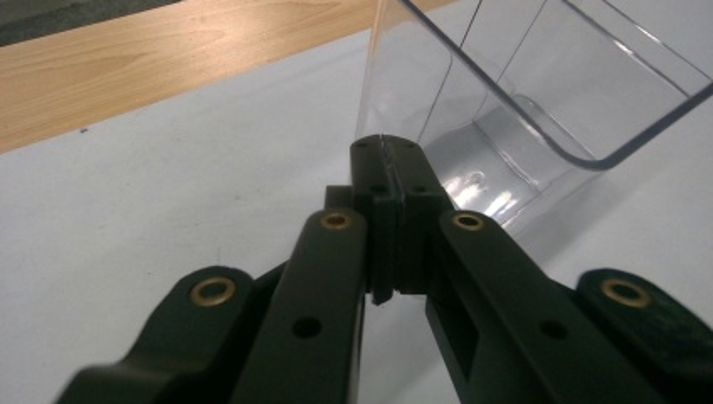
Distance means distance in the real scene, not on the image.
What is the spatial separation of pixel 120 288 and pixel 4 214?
60mm

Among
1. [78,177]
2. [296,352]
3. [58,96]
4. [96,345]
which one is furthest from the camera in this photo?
[58,96]

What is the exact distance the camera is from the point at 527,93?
22.0cm

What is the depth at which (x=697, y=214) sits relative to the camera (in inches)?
7.11

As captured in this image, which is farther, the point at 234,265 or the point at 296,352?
the point at 234,265

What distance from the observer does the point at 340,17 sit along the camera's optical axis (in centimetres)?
23.8

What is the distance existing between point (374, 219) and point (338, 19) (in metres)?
0.193

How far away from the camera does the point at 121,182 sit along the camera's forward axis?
0.516 ft

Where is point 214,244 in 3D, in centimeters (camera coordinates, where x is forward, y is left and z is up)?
(14.9, 5.8, -1.7)

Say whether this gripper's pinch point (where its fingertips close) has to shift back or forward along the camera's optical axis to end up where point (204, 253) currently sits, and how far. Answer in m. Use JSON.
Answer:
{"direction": "forward", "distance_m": 0.040}

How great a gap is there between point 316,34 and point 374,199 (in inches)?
6.92

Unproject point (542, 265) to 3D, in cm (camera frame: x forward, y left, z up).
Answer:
(16.1, -8.2, -2.8)

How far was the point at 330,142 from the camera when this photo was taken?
179mm

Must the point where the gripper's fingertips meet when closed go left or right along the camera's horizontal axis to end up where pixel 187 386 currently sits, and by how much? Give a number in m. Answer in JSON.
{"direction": "left", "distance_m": 0.026}

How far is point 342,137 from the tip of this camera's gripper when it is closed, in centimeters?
8.0

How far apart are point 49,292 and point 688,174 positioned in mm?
300

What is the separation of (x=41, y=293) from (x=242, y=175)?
8.6cm

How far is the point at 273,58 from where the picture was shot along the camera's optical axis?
0.214m

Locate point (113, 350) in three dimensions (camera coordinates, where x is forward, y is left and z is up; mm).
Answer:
(128, 86, -53)

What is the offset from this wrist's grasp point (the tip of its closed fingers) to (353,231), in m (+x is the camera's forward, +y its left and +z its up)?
(-0.029, 0.005, -0.011)

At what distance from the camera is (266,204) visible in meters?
0.160

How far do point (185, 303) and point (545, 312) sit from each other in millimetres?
58

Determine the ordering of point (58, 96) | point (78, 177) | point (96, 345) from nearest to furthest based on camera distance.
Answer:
1. point (96, 345)
2. point (78, 177)
3. point (58, 96)

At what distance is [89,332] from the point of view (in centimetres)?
13.0

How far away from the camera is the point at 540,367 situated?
4.8cm

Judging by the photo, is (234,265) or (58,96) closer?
(234,265)
